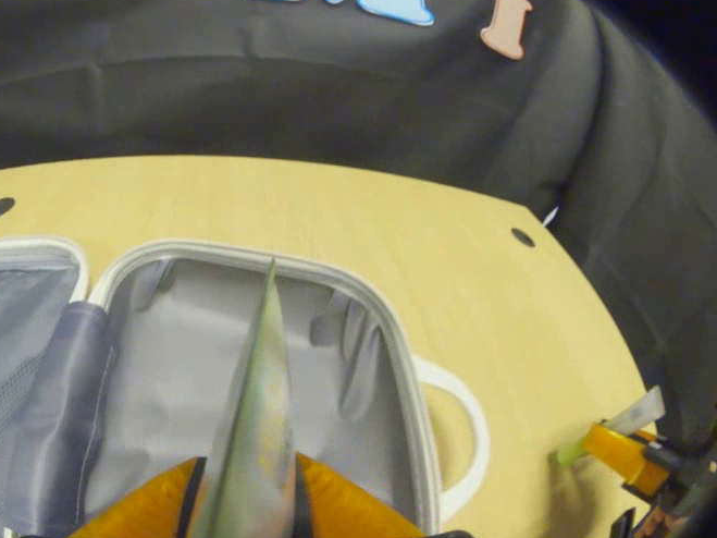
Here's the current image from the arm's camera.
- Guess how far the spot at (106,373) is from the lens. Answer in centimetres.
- The spot at (106,373) appears at a camera distance of 18.6 cm.
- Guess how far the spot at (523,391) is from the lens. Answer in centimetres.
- The spot at (523,391) appears at a camera distance of 37.7 cm.
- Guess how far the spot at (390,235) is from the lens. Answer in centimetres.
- The spot at (390,235) appears at a camera distance of 54.6 cm.
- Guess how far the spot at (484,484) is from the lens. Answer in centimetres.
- The spot at (484,484) appears at a camera distance of 26.3 cm.
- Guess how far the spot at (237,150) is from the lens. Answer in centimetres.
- The spot at (237,150) appears at a camera distance of 77.1 cm.
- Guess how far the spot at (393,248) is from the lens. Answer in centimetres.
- The spot at (393,248) appears at a camera distance of 52.0 cm.
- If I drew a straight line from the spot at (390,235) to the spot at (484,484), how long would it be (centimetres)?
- A string stretched from the spot at (390,235) to the spot at (484,484) would measure 40.7 cm.
